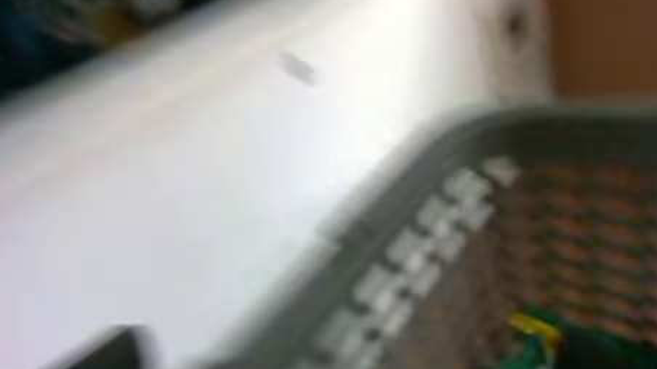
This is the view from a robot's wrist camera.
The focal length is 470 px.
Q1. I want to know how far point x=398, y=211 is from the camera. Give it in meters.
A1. Around 0.305 meters.

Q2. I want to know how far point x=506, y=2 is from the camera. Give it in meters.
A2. Around 0.660 meters.

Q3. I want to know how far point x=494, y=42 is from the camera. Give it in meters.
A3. Around 0.643 meters.

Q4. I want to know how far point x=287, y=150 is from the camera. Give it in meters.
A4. Around 0.397 meters.

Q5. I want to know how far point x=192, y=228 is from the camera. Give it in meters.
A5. Around 0.340 meters.

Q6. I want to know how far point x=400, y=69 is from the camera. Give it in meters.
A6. Around 0.501 meters.

